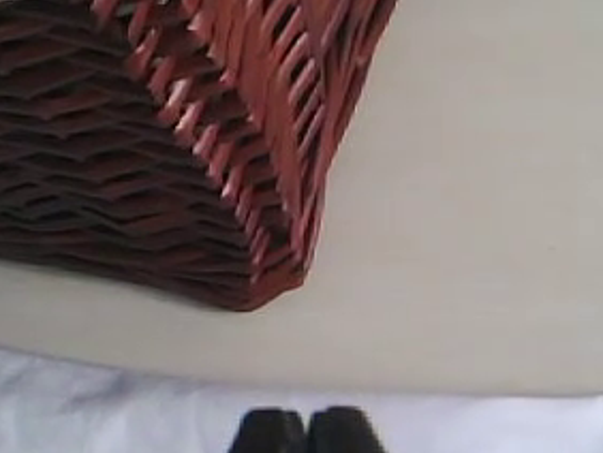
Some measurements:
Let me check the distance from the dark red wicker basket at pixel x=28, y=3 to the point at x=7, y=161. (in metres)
0.108
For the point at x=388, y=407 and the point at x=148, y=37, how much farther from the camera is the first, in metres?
0.120
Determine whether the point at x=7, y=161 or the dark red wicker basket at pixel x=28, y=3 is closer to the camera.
dark red wicker basket at pixel x=28, y=3
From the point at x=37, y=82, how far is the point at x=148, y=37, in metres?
0.038
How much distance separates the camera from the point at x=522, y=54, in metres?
0.429
